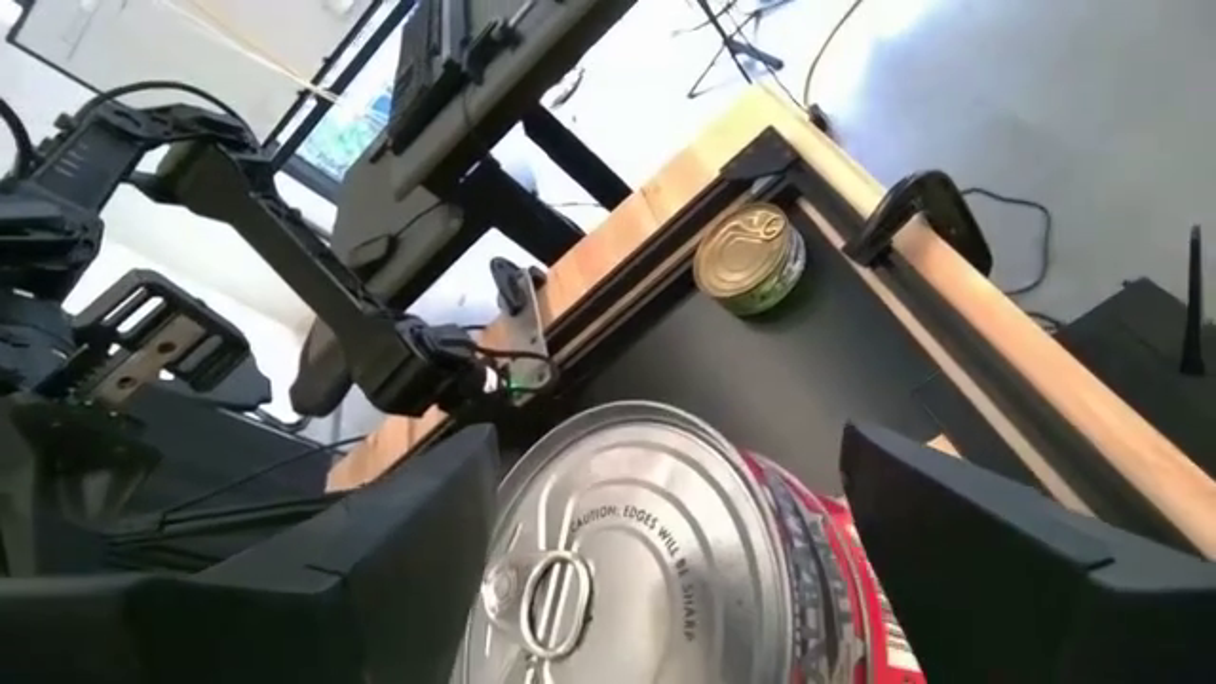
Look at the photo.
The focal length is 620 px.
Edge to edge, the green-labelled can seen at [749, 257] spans 79 mm.
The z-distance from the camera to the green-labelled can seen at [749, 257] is 479 mm.
